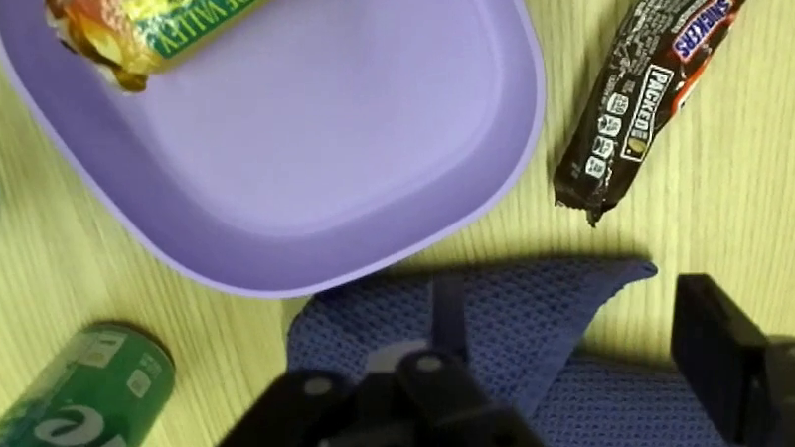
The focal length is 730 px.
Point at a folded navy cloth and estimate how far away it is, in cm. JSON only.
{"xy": [615, 422], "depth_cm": 33.2}
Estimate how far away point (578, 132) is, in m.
0.292
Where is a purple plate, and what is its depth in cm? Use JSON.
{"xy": [353, 142], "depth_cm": 30.9}
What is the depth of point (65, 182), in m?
0.329
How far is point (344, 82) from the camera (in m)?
0.297
